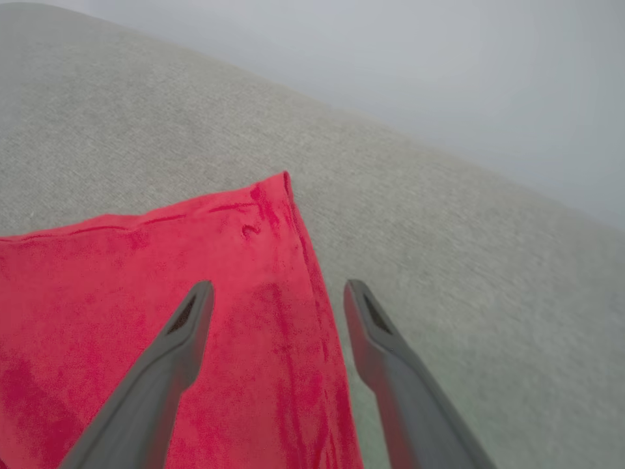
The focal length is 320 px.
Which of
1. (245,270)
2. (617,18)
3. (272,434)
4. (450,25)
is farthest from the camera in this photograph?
(450,25)

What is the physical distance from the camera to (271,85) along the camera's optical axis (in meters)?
0.295

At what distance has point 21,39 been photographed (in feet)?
1.016

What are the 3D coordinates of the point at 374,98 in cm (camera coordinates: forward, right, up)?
(37.3, 6.8, 15.2)

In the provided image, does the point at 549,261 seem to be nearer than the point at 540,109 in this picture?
Yes

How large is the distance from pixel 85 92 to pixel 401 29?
0.295 metres

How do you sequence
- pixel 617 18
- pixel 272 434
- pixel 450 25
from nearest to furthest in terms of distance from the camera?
1. pixel 272 434
2. pixel 617 18
3. pixel 450 25

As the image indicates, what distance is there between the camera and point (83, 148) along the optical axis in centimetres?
23.5

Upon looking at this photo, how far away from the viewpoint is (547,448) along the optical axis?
17.2cm

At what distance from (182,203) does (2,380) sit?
13.6cm

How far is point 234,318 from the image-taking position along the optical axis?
0.180 meters

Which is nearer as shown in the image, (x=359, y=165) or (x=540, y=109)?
(x=359, y=165)

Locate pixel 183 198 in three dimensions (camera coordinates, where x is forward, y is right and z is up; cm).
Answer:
(21.8, -9.0, 2.5)

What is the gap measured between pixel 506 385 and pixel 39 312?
0.259 meters

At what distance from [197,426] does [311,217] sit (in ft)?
0.452

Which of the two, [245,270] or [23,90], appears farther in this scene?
[23,90]

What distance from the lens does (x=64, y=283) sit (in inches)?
6.82

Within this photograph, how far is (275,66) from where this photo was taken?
39.1 centimetres

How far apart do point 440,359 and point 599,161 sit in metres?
0.273

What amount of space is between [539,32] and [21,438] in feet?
1.368

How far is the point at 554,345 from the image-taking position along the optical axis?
0.199 metres

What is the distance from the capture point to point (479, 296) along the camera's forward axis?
0.209 metres

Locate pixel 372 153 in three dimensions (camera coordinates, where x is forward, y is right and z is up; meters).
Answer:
(0.262, 0.046, 0.063)
